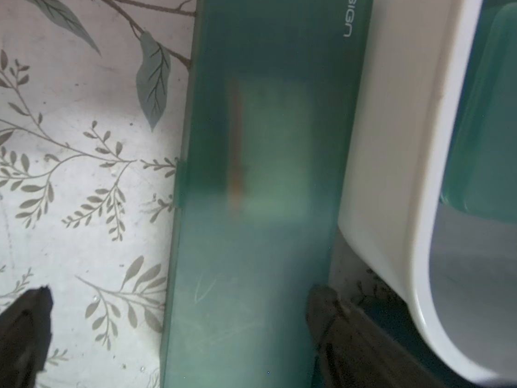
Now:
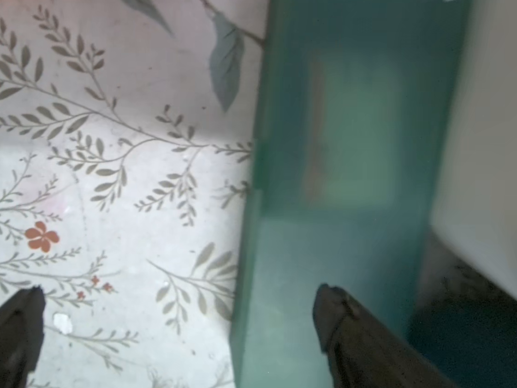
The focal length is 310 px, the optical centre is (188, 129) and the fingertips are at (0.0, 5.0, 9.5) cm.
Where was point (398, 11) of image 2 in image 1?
[304, 43]
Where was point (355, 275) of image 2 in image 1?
[272, 283]
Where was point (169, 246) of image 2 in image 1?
[98, 261]
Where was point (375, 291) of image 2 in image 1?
[290, 298]
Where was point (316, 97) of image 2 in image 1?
[233, 118]
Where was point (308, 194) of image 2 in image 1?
[232, 208]
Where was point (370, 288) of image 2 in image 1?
[285, 294]
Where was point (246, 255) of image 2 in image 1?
[172, 268]
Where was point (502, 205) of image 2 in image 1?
[384, 215]
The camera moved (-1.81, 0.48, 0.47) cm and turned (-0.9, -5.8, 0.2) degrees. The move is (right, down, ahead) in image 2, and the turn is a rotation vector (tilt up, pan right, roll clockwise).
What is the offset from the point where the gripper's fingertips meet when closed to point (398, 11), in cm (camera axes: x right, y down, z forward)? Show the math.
In image 1: (304, 43)
Lens distortion: small
With the camera's turn undone = (304, 43) rotated by (0.9, 5.8, -0.2) degrees = (342, 33)
Disparity in x = 342 - 398 = -56 px
Pixels from centre = 342 - 188 = 154 px
Depth = (focal length * move right - pixels from centre * move ahead) / disparity = (310 * (-1.81) - 154 * 0.47) / (-56) = (-561.1 - 72.38) / (-56) = -633.48 / (-56) = 11.3 cm
Right of the camera ≈ 7.7 cm
Down from the camera ≈ -4.1 cm
From the fingertips = (right, down, depth) - fingertips = (7.7, -4.1, 11.3) - (0.0, 5.0, 9.5) = (7.7, -9.1, 1.8) cm
If I closed now, would that point be between the fingertips? no
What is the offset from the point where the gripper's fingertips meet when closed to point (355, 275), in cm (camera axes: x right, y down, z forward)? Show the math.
In image 1: (272, 283)
Lens distortion: small
With the camera's turn undone = (272, 283) rotated by (0.9, 5.8, -0.2) degrees = (307, 282)
Disparity in x = 307 - 355 = -48 px
Pixels from centre = 307 - 188 = 119 px
Depth = (focal length * move right - pixels from centre * move ahead) / disparity = (310 * (-1.81) - 119 * 0.47) / (-48) = (-561.1 - 55.93) / (-48) = -617.03 / (-48) = 12.9 cm
Right of the camera ≈ 7.0 cm
Down from the camera ≈ 5.7 cm
From the fingertips = (right, down, depth) - fingertips = (7.0, 5.7, 12.9) - (0.0, 5.0, 9.5) = (7.0, 0.7, 3.4) cm
If I closed now, would that point be between the fingertips? no
